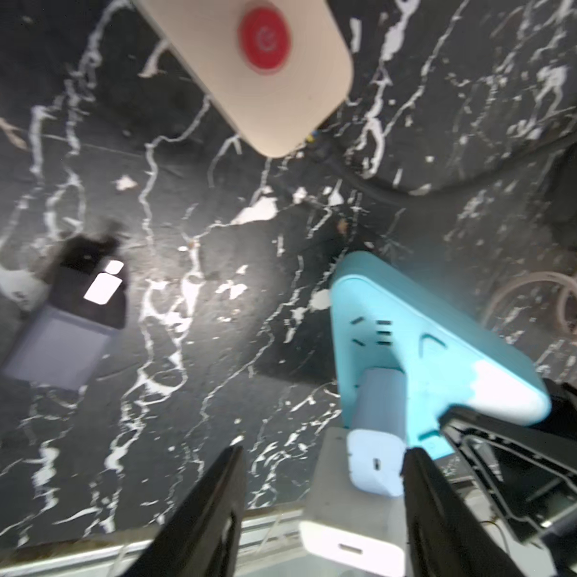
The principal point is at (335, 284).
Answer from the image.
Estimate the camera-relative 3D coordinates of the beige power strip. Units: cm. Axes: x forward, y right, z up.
9.9, -1.9, 6.7
